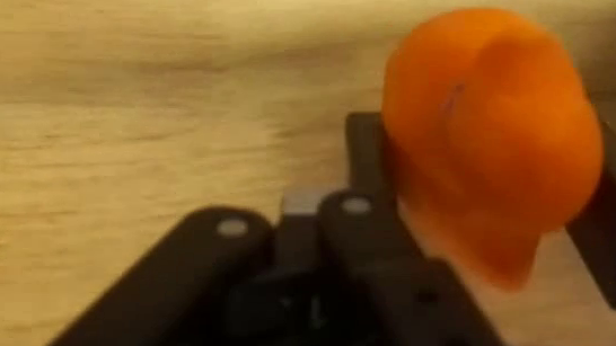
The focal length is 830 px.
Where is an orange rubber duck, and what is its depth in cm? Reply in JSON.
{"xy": [487, 114], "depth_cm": 13.7}
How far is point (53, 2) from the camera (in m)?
0.235
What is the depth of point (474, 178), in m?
0.139
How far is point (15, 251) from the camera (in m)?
0.245
